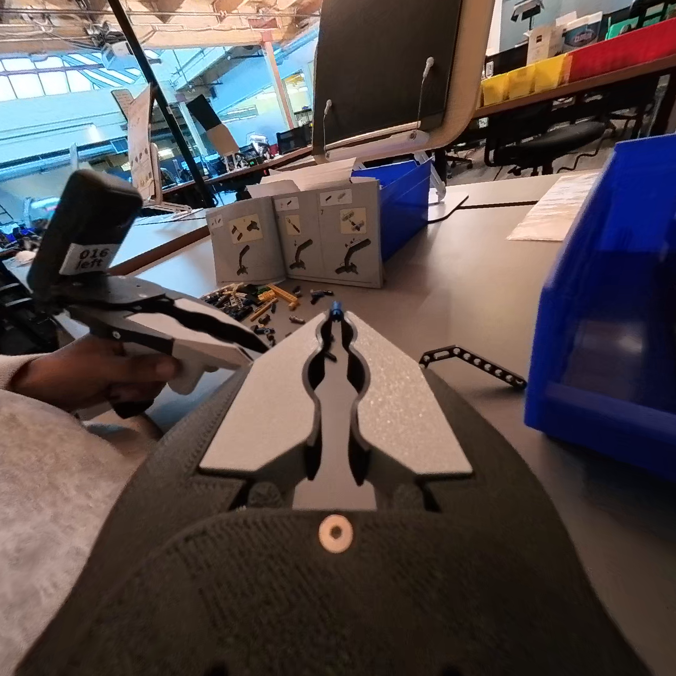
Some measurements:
Tell me how far into the scene the grey table at <457, 292> sits, measured from the camera. Answer: Approx. 12.7 in
Does the open manual at <300, 241> or pixel <98, 427> sit farther from the camera? Answer: The open manual at <300, 241>
Is pixel <588, 338> nearer the camera than the small blue pin at <335, 307>, or is it the reverse? Answer: The small blue pin at <335, 307>
Tell me how far into the scene pixel <496, 88> sits, measured from the camera. Answer: Approx. 54.5 in
Which of the black angled beam at <475, 362> and pixel <514, 126> is at the front, depth-wise? Answer: The black angled beam at <475, 362>
Who's farther from the camera here, pixel <531, 168> or pixel <405, 106>? Answer: Pixel <531, 168>
